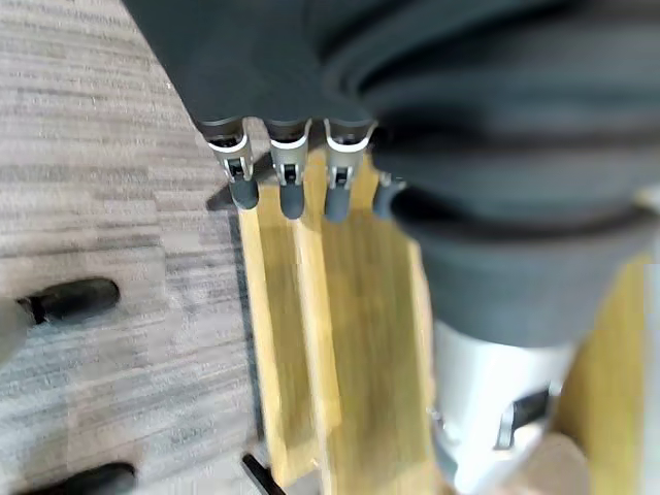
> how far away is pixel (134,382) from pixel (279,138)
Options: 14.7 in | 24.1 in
24.1 in
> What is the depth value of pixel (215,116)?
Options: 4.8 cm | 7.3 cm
7.3 cm
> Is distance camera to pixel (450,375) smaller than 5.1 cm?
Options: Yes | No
No
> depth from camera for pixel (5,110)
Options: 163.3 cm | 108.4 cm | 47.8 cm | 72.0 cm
47.8 cm
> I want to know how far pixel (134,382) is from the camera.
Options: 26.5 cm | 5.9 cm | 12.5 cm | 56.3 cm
56.3 cm
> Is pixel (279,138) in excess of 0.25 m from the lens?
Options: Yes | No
No
